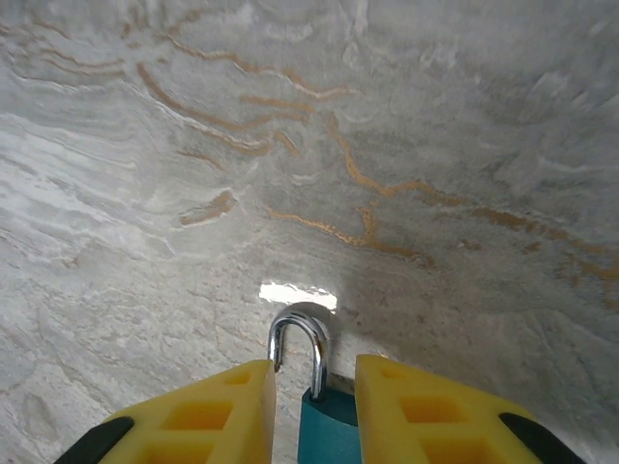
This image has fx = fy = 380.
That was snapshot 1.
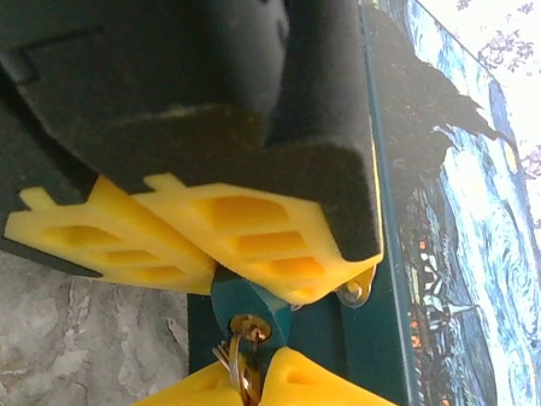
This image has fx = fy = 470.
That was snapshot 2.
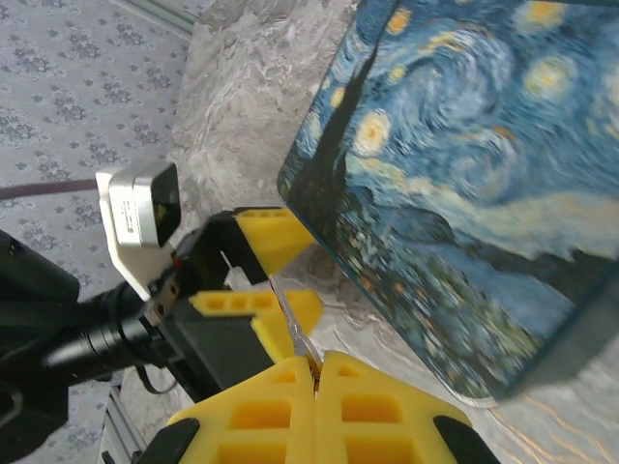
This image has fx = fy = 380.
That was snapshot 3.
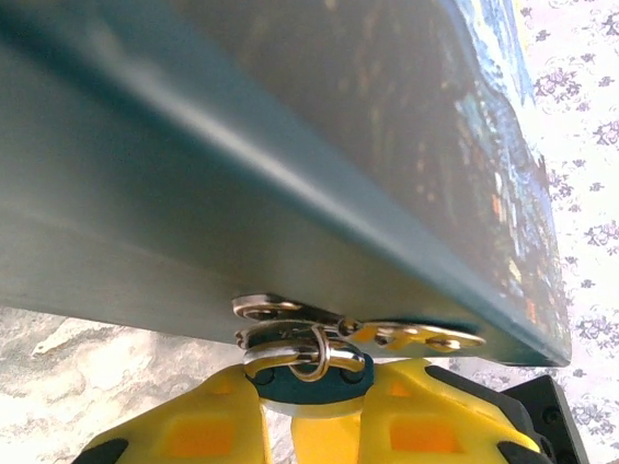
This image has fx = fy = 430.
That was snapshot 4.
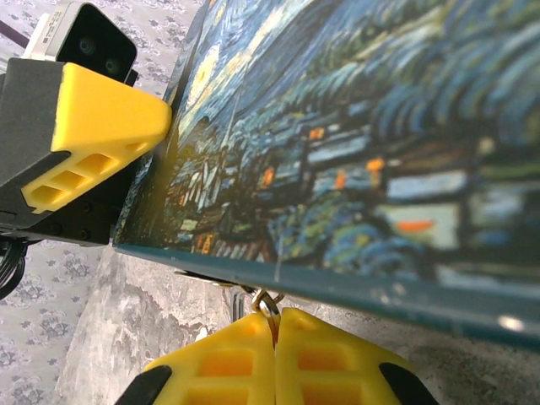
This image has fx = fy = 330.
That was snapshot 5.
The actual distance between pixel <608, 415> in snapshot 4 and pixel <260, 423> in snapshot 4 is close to 57.2 centimeters.
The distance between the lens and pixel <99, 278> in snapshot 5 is 55.8 centimeters.
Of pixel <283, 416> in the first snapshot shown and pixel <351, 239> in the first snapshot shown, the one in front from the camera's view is pixel <351, 239> in the first snapshot shown.
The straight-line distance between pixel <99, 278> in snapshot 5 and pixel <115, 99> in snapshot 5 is 53.3 centimeters.
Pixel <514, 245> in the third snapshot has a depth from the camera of 12.0 centimeters.
